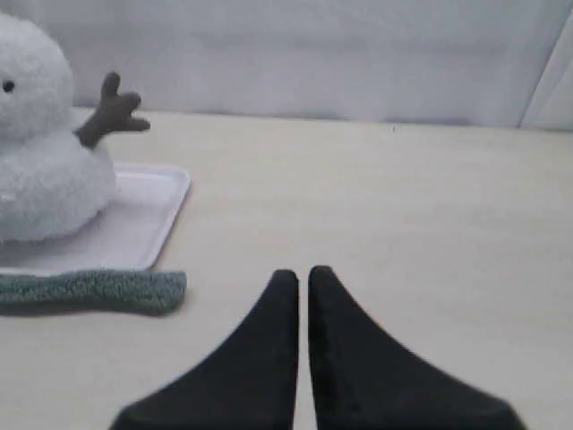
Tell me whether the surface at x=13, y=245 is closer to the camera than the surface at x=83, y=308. No.
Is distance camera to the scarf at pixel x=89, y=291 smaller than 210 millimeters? No.
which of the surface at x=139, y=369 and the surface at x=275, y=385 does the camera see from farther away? The surface at x=139, y=369.
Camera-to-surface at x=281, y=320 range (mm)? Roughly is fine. 87 millimeters.
